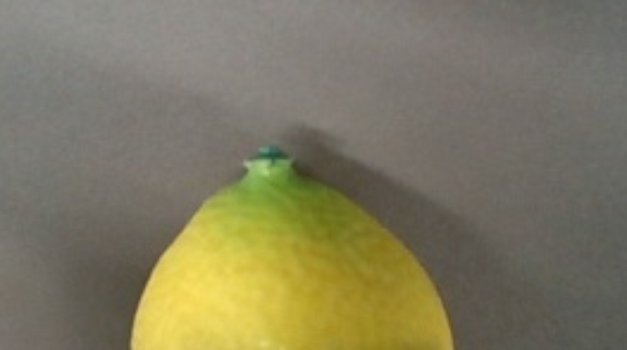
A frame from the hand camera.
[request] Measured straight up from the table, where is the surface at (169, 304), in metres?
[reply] 0.037
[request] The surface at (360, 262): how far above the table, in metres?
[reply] 0.034
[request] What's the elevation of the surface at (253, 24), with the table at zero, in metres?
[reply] 0.000
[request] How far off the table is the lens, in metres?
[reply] 0.182
